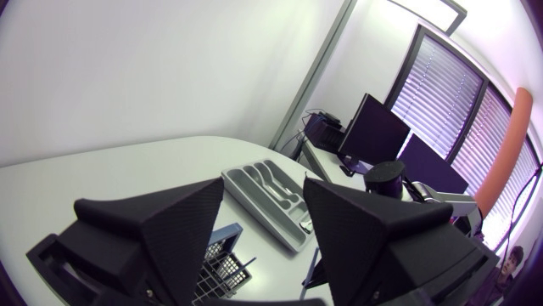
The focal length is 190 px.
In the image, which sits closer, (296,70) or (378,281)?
(378,281)

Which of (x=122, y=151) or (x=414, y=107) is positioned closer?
(x=122, y=151)

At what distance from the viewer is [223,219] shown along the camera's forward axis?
1.692ft

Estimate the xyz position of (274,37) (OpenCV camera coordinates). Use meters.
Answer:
(0.055, -0.507, 0.874)

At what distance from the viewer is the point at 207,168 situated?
0.69m

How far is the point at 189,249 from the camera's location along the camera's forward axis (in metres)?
0.06

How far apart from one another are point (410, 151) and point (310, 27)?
4.322 ft

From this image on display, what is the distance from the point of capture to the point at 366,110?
1.14 metres

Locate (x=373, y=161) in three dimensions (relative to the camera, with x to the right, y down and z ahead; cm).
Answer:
(87.7, 17.7, 135.0)

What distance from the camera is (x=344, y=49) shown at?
181.4cm

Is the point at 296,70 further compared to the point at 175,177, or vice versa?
the point at 296,70

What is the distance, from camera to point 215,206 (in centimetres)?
9.3

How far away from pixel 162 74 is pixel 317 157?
42.05 inches

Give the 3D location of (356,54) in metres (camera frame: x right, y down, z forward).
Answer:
(1.054, -0.949, 1.851)

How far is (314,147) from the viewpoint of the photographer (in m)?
1.42

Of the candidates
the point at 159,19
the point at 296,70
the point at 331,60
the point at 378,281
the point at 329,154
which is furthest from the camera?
the point at 331,60

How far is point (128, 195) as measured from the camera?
0.41m

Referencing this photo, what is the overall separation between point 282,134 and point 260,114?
0.23m

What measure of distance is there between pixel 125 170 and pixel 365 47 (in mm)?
2344

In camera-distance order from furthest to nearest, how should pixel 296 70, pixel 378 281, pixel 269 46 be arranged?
pixel 296 70 → pixel 269 46 → pixel 378 281

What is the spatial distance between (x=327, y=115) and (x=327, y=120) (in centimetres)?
6.0

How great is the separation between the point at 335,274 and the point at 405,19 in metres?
2.61

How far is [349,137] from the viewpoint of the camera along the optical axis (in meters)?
1.21
